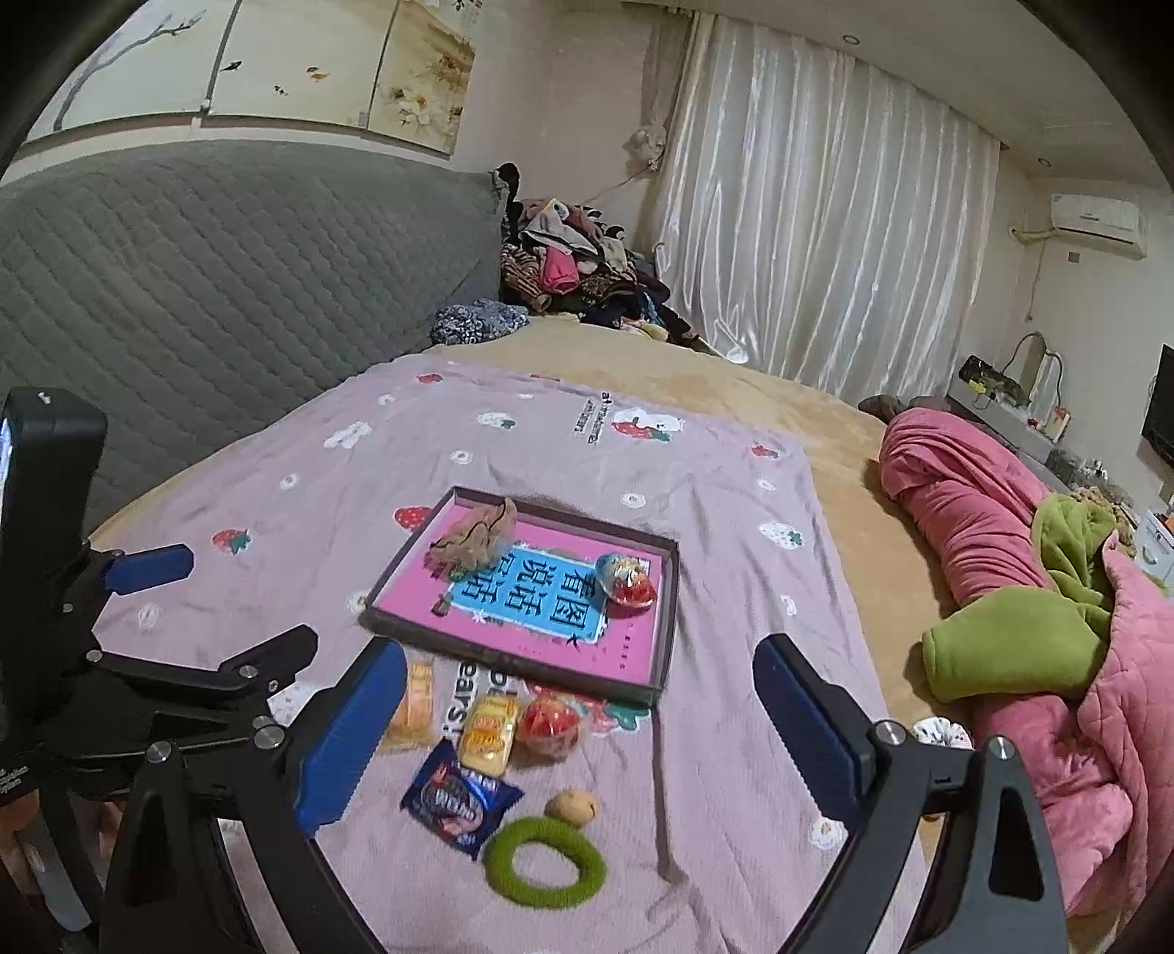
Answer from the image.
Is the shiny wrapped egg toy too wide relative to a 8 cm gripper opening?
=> no
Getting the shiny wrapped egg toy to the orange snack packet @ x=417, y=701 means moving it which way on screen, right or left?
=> left
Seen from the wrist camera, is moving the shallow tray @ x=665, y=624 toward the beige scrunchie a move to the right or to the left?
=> left
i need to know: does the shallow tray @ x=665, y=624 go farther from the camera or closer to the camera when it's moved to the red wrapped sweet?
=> closer
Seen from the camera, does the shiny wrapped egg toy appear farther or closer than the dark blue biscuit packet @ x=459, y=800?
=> farther
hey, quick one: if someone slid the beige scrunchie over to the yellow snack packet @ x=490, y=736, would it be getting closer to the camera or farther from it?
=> closer
